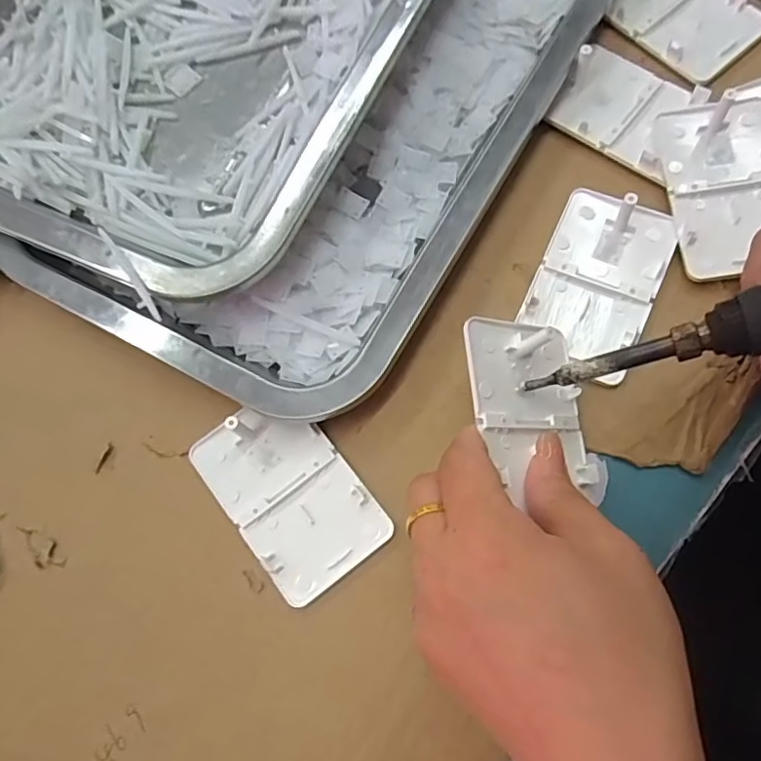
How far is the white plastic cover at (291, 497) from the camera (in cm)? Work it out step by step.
Edges: (229, 417), (348, 574)
Actual size: about 8.4 cm
Apparent size = sqrt((348 - 229)^2 + (574 - 417)^2) = 197 px
Focal length: about 560 px
Depth = focal length * actual size / apparent size = 560 * 8.4 / 197 = 23.9 cm
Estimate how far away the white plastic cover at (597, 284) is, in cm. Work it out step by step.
Edges: (635, 195), (566, 355)
Actual size: about 7.8 cm
Apparent size = sqrt((635 - 566)^2 + (355 - 195)^2) = 174 px
Depth = focal length * actual size / apparent size = 560 * 7.8 / 174 = 25.1 cm
